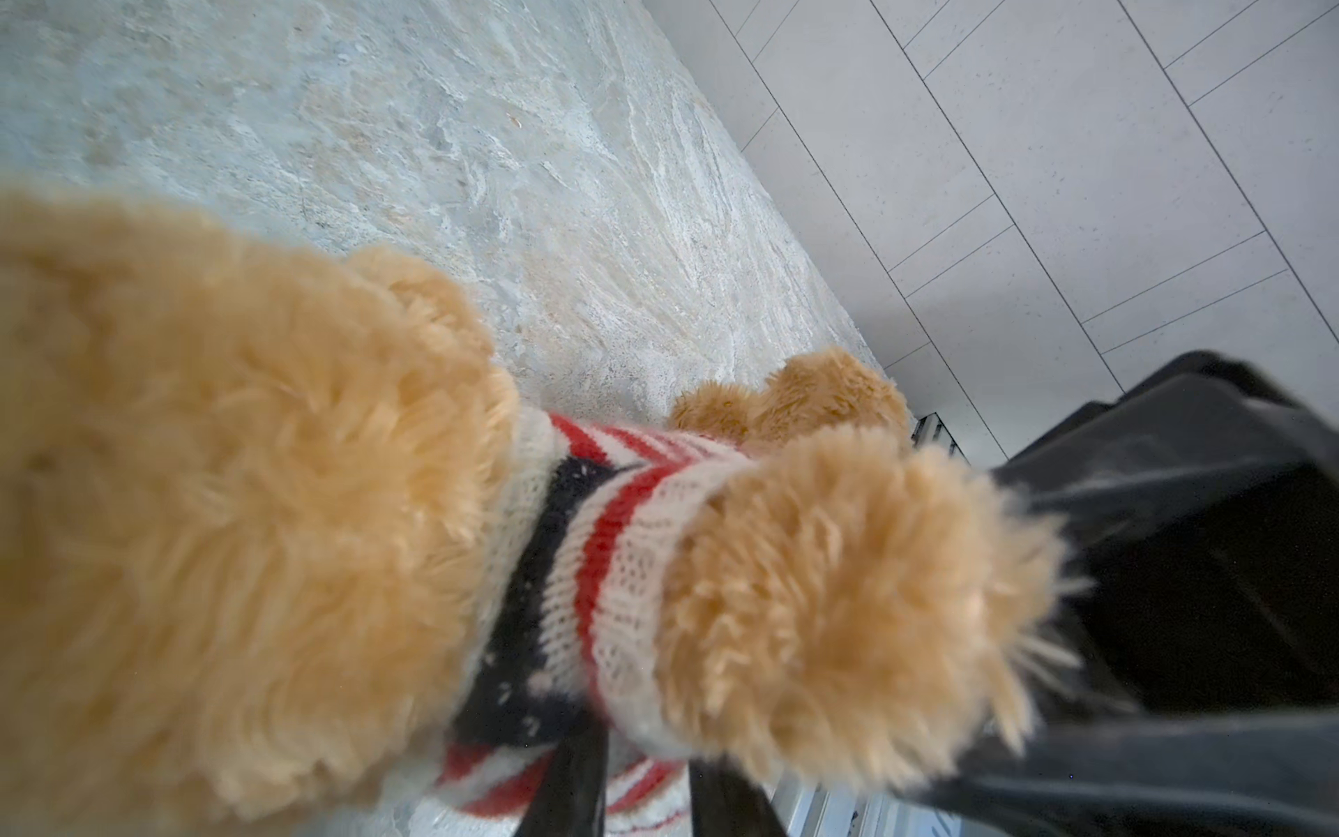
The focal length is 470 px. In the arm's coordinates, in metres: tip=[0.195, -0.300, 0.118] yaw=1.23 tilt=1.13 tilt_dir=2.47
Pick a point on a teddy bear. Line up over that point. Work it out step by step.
Teddy bear: pixel (239, 533)
Spot straight below the gripper: (466, 739)
Offset right in the picture ≈ -0.071 m
Offset up in the picture ≈ 0.016 m
Picture right, in the arm's axes = (cos(yaw), sin(yaw)) = (cos(1.23), sin(1.23)) = (0.334, 0.942)
Picture up, in the arm's axes = (-sin(yaw), cos(yaw)) = (-0.942, 0.334)
Move = offset right * picture right + offset up * picture up = -0.071 * (0.334, 0.942) + 0.016 * (-0.942, 0.334) = (-0.039, -0.062) m
Target = tip + move = (0.195, -0.300) + (-0.039, -0.062) = (0.156, -0.362) m
Length of the move = sqrt((-0.039)^2 + (-0.062)^2) = 0.073 m
Lined up before moving (within 0.02 m)? 0.073 >= 0.02, so no
